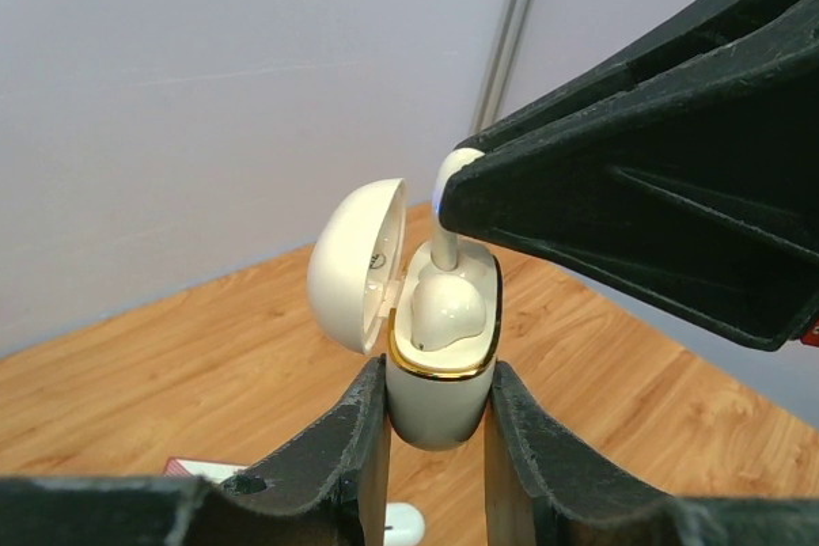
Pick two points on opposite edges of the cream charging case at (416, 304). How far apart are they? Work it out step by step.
True span: about 4.9 cm
Opposite edges: (342, 203), (486, 401)
Span in pixels = sqrt((486 - 342)^2 + (401 - 203)^2) = 245 px
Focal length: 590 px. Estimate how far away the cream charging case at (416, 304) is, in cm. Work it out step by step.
Distance from the camera = focal length * true span / span in pixels = 590 * 4.9 / 245 = 11.8 cm
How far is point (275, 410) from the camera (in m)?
0.558
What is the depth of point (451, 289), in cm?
11.6
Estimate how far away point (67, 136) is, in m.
0.480
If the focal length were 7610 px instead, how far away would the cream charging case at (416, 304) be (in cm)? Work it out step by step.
Distance from the camera = focal length * true span / span in pixels = 7610 * 4.9 / 245 = 152.2 cm
